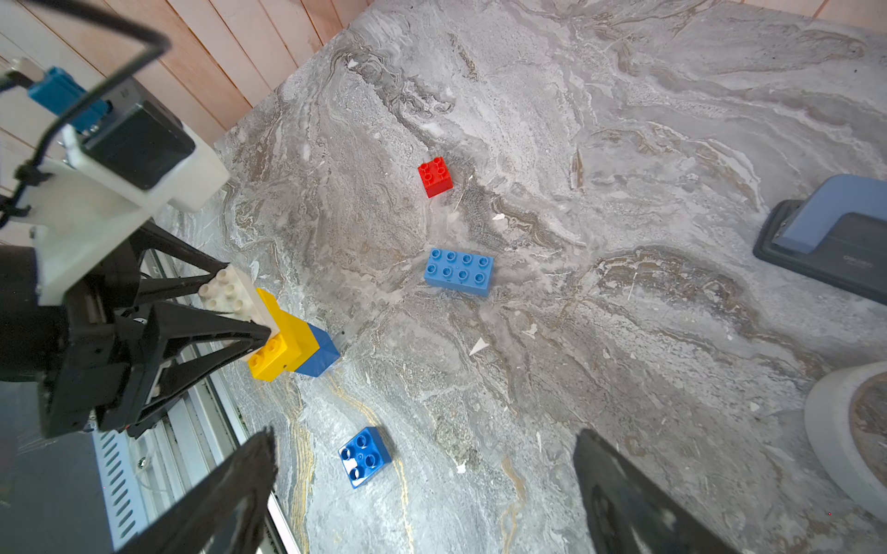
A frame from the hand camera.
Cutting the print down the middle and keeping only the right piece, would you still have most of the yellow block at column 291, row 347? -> no
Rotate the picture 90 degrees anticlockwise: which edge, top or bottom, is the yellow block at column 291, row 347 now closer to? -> bottom
